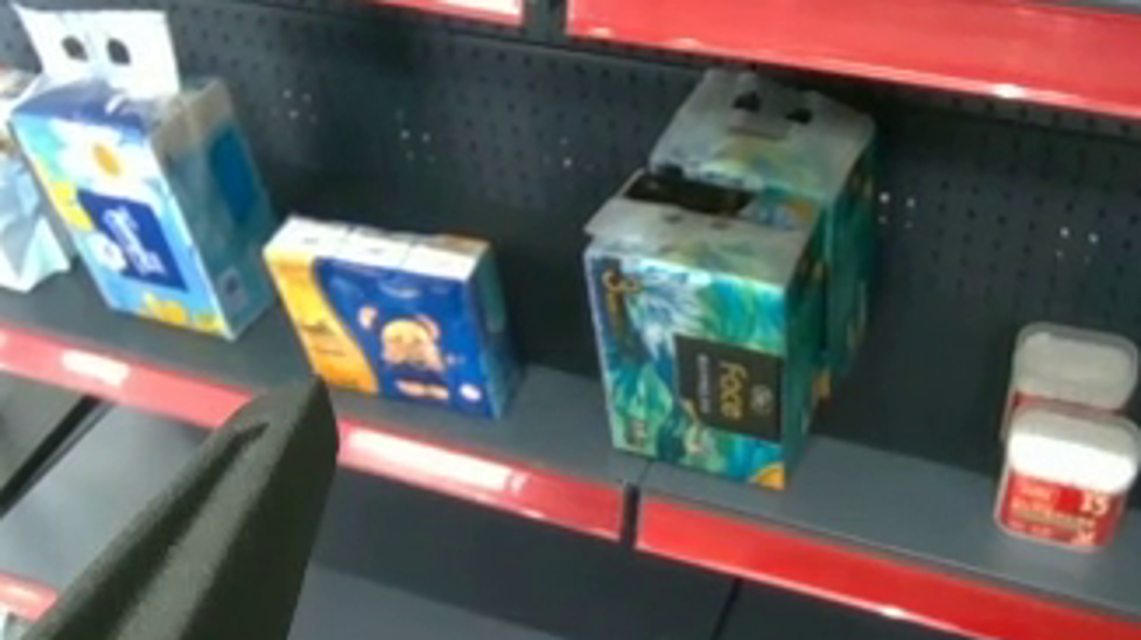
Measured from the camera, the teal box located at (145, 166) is 80.4 cm away.
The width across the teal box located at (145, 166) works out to 15.3 cm.
